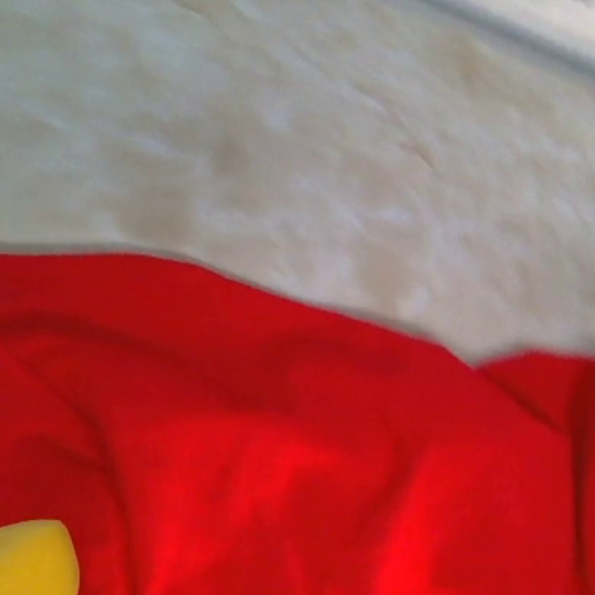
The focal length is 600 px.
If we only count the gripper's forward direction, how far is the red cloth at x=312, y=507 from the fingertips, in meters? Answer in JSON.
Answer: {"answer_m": 0.135}
